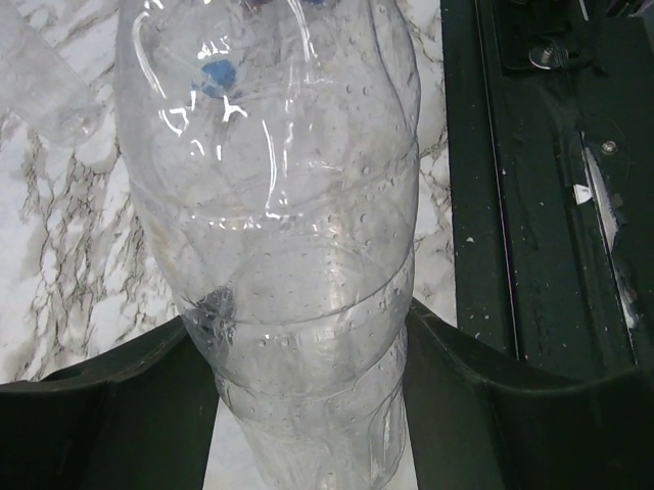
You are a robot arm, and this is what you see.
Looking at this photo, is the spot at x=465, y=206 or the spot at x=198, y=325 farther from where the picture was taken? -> The spot at x=465, y=206
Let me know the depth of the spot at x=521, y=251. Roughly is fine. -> 28 cm
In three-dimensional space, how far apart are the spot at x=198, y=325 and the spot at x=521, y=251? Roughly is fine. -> 24 cm
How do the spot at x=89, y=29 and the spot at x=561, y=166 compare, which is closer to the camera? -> The spot at x=561, y=166
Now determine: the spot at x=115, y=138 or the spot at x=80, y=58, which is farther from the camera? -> The spot at x=80, y=58
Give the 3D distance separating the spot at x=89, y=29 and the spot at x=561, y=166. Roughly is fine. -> 54 cm
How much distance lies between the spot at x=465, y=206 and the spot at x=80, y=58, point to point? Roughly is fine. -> 46 cm
